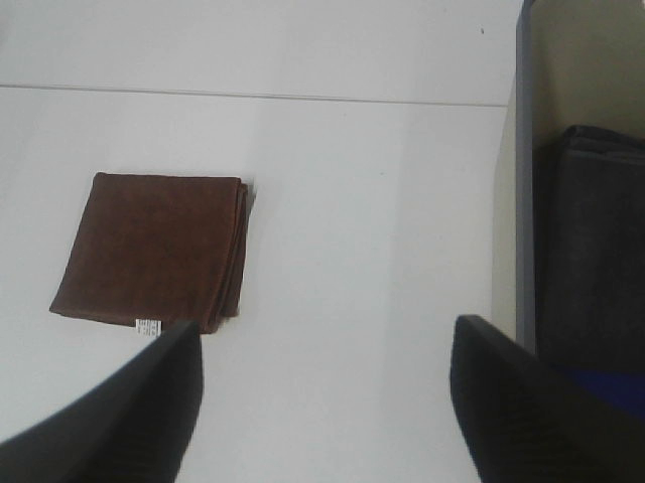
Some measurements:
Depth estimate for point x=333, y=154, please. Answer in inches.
Point x=333, y=154 sits about 20.8 in away.
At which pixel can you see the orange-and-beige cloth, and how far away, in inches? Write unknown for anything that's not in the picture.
unknown
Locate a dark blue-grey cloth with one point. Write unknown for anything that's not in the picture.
x=591, y=251
